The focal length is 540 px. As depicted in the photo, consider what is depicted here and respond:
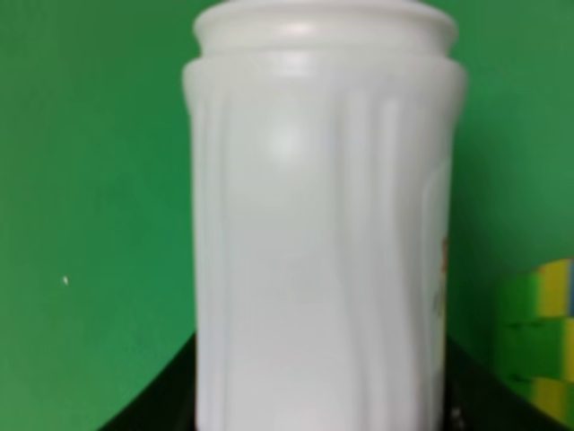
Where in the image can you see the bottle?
(318,233)

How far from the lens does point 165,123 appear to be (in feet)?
0.537

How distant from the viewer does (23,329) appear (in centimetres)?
15.5

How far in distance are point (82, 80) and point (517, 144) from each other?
0.430ft

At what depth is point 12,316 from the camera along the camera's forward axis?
155 mm

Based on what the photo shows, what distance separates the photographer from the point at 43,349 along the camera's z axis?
0.505 ft

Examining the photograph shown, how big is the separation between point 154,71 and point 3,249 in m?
0.068

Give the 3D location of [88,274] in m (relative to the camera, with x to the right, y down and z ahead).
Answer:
(-0.058, 0.016, 0.157)

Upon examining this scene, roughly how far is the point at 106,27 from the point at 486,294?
0.139m

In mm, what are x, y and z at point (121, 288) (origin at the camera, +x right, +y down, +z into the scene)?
(-48, 20, 156)

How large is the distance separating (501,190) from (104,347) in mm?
122

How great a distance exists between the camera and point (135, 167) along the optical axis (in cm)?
16.1

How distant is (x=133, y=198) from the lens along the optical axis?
0.524 ft

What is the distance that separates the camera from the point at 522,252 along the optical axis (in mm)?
157

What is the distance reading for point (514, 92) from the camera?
0.535 ft
